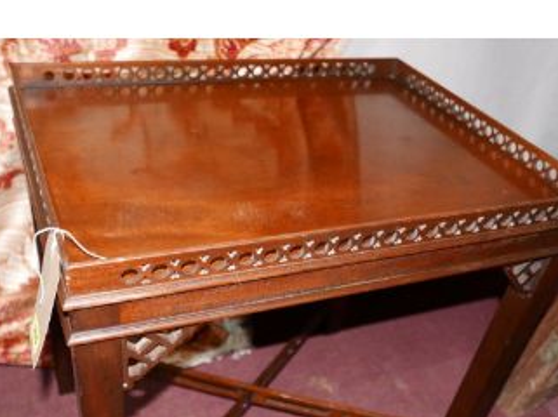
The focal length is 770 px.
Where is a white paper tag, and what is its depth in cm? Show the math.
Location: (44, 297)
Edge pixels: (33, 367), (54, 231)
Apparent size = sqrt((54 - 33)^2 + (367 - 231)^2) = 138 px
Actual size: about 12.7 cm
Distance from the camera = focal length * actual size / apparent size = 770 * 12.7 / 138 = 70.9 cm
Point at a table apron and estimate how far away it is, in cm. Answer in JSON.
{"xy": [308, 284], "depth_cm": 80.0}
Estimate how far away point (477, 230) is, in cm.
84.4
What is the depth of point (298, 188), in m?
0.874
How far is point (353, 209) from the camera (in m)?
0.851
